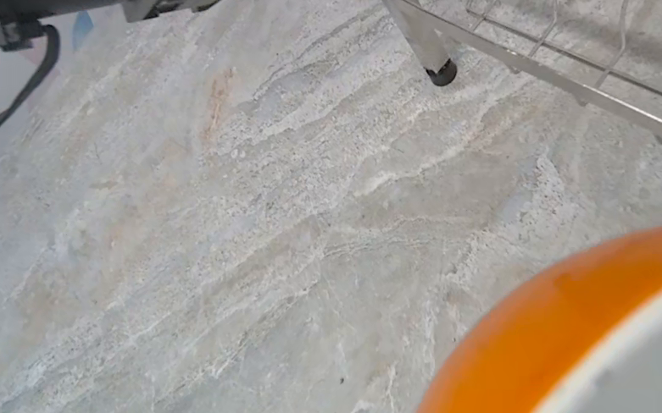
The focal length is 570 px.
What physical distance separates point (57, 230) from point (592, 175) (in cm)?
38.4

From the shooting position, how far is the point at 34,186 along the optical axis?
1.627ft

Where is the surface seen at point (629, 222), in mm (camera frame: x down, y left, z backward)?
(7, -135, -246)

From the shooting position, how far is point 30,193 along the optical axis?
0.49 meters

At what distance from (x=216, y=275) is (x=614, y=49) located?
257 mm

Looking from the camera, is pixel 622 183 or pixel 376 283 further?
pixel 376 283

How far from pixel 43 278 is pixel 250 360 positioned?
20.3 cm

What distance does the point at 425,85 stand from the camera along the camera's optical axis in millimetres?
327

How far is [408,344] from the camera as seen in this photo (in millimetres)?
284

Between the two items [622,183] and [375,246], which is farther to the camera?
[375,246]

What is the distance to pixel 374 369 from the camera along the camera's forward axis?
29.0 centimetres

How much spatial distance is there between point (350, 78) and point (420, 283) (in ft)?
0.44

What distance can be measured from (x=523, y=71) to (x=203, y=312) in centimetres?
22.8

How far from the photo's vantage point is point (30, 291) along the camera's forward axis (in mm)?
450

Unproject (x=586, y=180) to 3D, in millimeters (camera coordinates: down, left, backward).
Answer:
(-12, -123, -262)

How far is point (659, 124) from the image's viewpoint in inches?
8.96

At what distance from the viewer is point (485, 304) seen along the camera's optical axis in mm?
270

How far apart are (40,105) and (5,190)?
2.98 inches

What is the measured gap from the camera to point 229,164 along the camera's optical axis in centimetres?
38.8

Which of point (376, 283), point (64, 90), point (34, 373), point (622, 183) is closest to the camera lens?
point (622, 183)

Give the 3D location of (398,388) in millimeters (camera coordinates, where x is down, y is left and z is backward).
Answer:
(80, -34, -281)

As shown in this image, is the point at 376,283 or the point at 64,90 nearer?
the point at 376,283

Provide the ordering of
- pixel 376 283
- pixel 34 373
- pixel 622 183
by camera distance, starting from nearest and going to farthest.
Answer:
pixel 622 183 → pixel 376 283 → pixel 34 373
